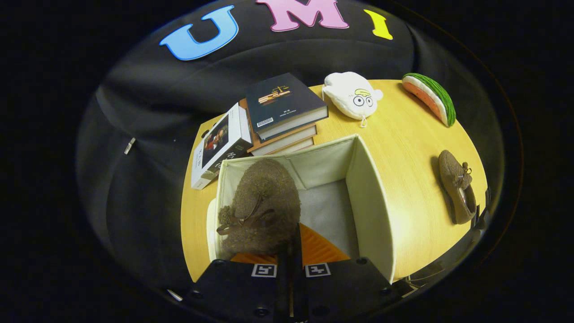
The white book at x=219, y=148 sits 13 inches from the camera.
The distance from the camera to the white fabric storage box at x=372, y=197 is 6 inches.
The depth of the white plush toy at x=350, y=96 is 13 inches.
distance from the white book at x=219, y=148 to the point at x=264, y=252 is roughly 12 inches
Depth comparison of the table at x=412, y=148 and the point at x=271, y=256: the farther is the table at x=412, y=148.
The point at x=192, y=255 lies at roughly 11 inches from the camera.
The point at x=414, y=180 is farther from the camera than the point at x=264, y=252 by 7 inches.
The depth of the point at x=236, y=74 is 18 inches.
